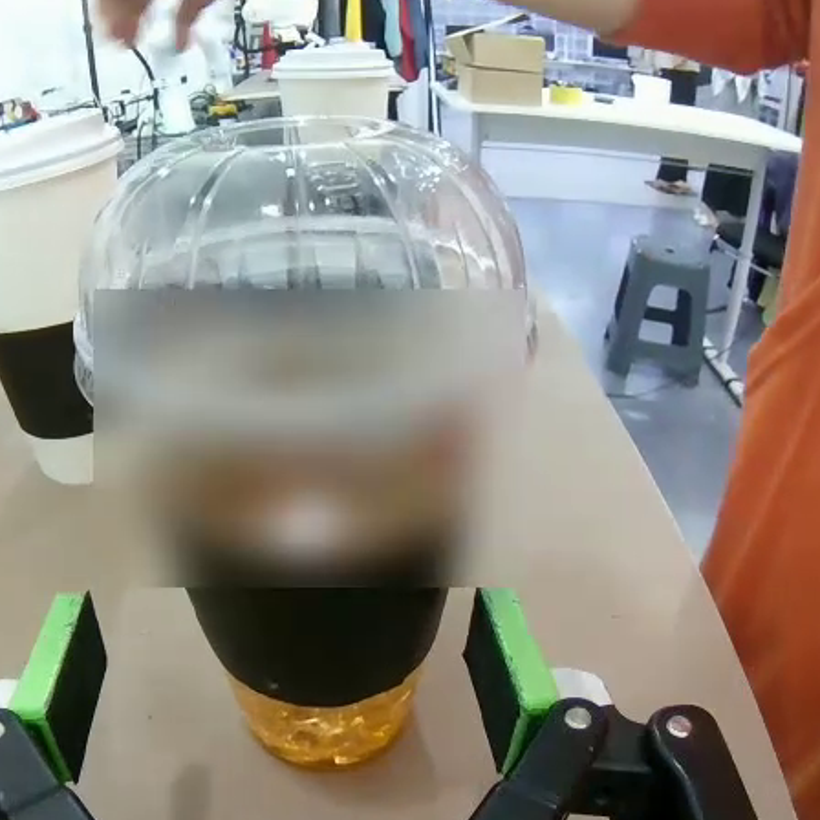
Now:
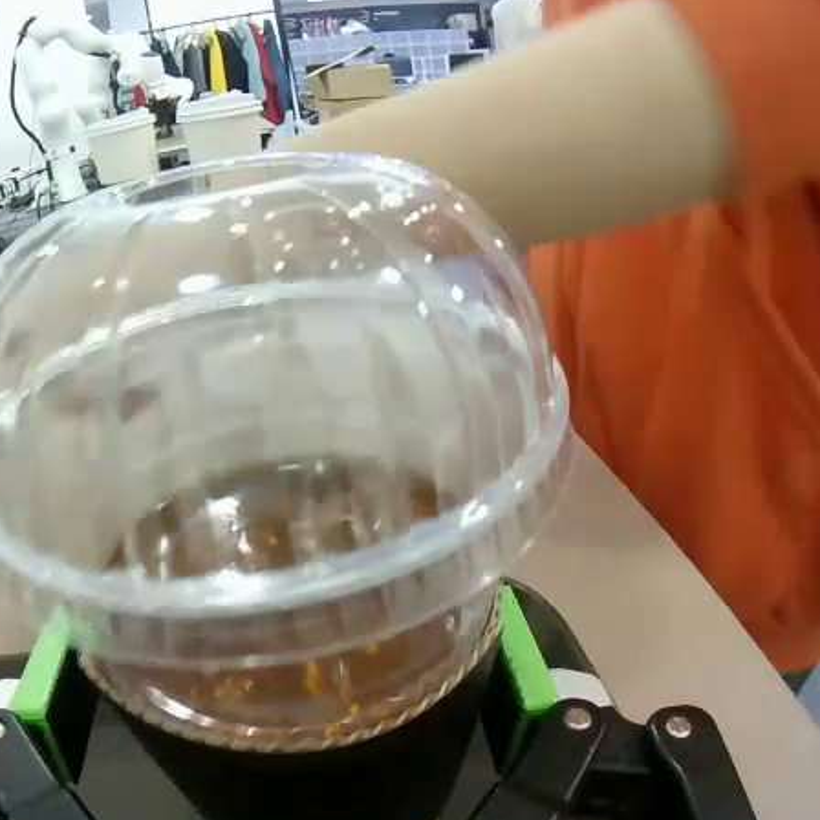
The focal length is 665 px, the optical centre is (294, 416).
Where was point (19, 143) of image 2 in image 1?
[129, 66]
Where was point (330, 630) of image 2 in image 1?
moved
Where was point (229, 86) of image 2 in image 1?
[363, 35]
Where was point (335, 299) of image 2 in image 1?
moved
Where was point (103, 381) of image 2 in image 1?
moved
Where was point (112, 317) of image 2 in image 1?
moved
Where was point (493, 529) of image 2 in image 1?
moved
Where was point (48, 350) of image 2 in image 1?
moved
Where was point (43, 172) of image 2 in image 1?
[150, 100]
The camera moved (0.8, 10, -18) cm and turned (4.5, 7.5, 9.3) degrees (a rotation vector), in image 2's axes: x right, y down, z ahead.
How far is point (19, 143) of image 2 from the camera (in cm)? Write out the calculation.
Same point in image 1: (129, 66)
Lens distortion: too large to triangulate
Depth ~ 250.4 cm
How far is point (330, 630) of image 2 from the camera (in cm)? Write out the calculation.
Same point in image 1: it moved, so can't triangulate
Depth ~ 7.5 cm
